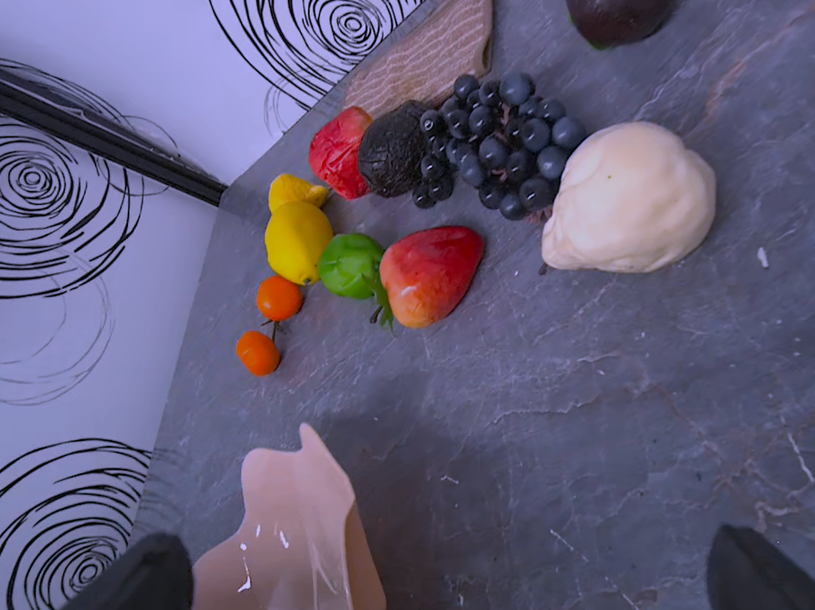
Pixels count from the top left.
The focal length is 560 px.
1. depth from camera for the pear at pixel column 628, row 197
Depth: 23.9 centimeters.
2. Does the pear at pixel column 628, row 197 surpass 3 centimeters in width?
yes
